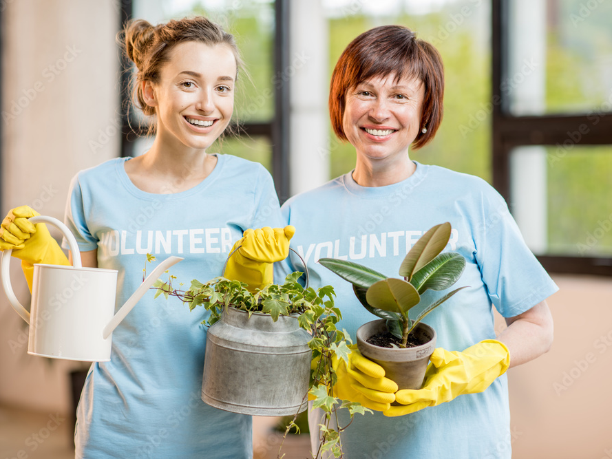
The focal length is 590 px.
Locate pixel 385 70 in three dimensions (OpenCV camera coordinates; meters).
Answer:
(0.15, -0.30, 1.09)

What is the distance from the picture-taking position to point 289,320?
36.5 inches

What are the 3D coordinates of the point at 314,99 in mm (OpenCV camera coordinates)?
(43, -631, 2840)

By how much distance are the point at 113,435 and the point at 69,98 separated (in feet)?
7.92

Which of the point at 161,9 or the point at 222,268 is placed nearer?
the point at 222,268

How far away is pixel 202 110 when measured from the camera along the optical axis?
109 cm

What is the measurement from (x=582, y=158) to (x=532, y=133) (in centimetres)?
21

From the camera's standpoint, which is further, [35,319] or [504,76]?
[504,76]

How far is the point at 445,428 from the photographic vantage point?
1.07 m

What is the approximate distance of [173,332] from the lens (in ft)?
3.57

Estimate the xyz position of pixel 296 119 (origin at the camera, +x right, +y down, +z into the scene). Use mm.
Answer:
(-47, -538, 2862)

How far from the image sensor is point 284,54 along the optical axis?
9.16 feet

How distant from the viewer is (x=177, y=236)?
1094mm

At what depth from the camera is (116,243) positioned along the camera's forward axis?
3.60ft

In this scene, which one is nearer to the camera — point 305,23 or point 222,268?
point 222,268

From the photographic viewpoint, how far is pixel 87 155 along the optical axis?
3084 mm

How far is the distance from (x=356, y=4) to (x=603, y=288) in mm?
1622

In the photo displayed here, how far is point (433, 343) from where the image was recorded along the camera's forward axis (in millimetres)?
898

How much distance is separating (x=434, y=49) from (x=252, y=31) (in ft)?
6.22

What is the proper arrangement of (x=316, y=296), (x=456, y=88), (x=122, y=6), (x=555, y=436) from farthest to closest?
(x=122, y=6)
(x=456, y=88)
(x=555, y=436)
(x=316, y=296)

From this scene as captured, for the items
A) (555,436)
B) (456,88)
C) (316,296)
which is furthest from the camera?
(456,88)

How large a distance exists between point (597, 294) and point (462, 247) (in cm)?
132

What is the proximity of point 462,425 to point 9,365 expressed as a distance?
298 centimetres
